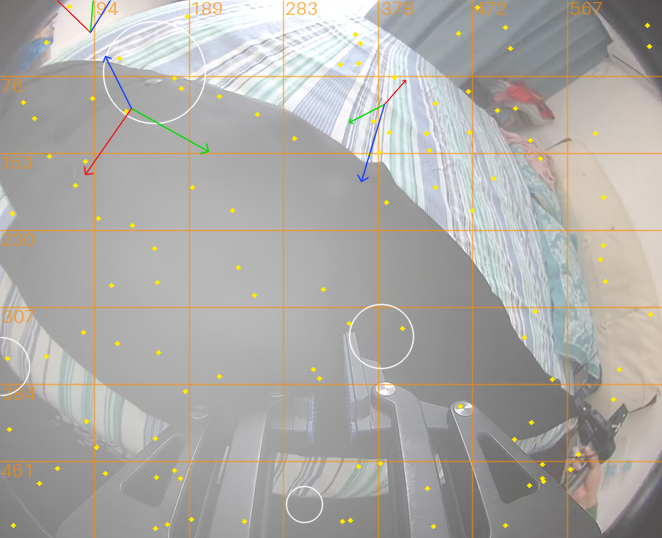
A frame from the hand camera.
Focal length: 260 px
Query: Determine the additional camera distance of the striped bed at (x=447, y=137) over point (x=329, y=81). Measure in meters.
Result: 0.208
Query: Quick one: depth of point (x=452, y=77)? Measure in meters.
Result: 1.466
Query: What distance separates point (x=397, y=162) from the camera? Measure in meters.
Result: 0.345
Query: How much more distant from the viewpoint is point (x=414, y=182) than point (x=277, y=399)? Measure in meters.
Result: 0.274
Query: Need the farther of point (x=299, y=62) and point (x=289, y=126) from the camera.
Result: point (x=299, y=62)
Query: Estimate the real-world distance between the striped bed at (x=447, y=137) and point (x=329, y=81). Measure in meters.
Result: 0.381
